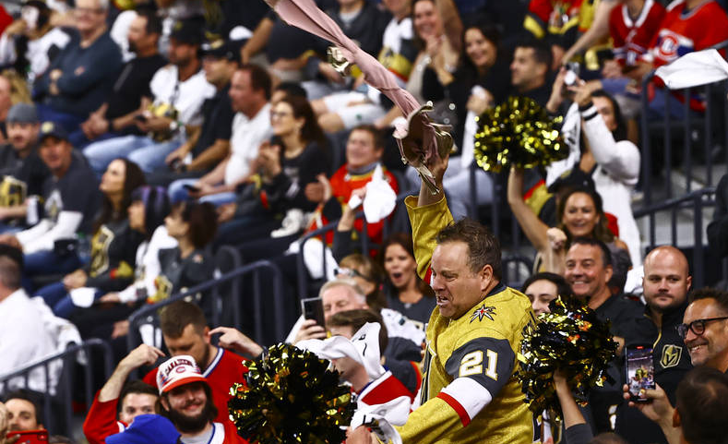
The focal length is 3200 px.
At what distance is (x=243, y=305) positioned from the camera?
20457mm

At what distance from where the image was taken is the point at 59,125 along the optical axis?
27656 millimetres

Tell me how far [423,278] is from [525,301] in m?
1.08

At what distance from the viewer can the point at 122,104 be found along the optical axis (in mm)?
28357

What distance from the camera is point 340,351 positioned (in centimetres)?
1143

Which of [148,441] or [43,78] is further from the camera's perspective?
[43,78]

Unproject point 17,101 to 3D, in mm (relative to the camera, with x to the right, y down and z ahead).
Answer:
(-3128, -1090, 28865)

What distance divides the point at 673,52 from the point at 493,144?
19.7 ft

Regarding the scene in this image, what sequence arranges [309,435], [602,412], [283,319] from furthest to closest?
[283,319] → [602,412] → [309,435]

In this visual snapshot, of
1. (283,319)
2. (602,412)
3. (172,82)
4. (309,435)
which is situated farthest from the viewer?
(172,82)

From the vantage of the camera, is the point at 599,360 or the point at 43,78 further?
the point at 43,78

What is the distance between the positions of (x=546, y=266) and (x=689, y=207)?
3.50m

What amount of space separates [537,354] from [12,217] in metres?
16.0

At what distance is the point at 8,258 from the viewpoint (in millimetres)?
21191

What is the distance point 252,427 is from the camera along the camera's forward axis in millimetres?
10850

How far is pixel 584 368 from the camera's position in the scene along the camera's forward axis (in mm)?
10577

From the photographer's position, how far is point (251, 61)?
27.3m

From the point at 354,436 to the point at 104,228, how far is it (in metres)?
12.9

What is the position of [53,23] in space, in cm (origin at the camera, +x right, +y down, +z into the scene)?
(-307, -196, 3165)

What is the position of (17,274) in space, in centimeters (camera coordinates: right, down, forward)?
(-229, 35, 2113)

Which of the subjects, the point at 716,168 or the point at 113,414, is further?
the point at 716,168

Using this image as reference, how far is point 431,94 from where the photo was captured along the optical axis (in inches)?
886

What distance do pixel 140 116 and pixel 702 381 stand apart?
1850 centimetres
